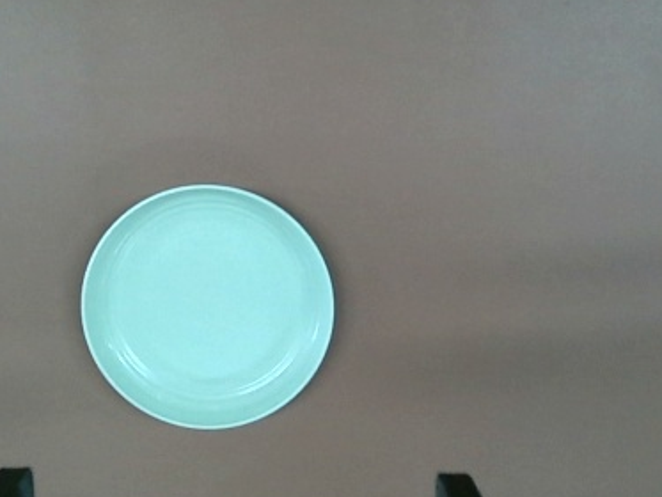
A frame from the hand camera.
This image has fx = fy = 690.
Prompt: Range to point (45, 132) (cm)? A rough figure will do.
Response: 52 centimeters.

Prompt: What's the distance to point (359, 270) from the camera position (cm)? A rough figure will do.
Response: 56 centimeters.

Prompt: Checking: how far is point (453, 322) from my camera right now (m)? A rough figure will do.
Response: 0.58 meters.

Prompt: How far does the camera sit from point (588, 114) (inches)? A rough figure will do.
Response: 22 inches.

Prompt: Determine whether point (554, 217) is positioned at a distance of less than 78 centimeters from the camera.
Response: Yes.

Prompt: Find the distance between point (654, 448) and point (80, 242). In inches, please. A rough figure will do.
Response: 20 inches.

